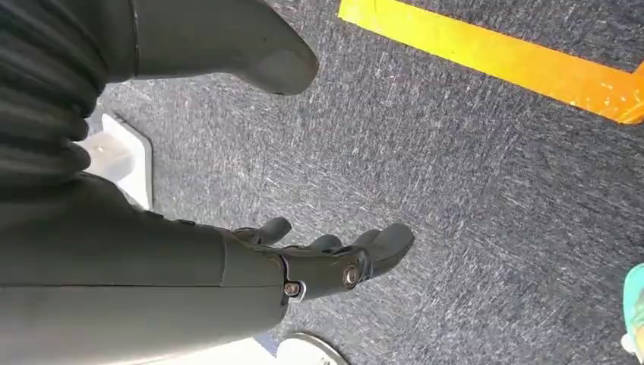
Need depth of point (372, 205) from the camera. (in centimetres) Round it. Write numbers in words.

Eighty-one centimetres

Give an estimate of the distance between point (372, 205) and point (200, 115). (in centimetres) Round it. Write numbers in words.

Fifty-nine centimetres

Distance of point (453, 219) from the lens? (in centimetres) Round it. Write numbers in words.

Seventy-one centimetres

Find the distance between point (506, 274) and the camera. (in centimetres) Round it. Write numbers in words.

Sixty-nine centimetres

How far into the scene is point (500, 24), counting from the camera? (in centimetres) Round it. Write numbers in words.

Fifty-three centimetres

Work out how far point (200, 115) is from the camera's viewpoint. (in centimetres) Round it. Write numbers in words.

One hundred centimetres

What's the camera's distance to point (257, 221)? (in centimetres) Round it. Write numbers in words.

One hundred seven centimetres

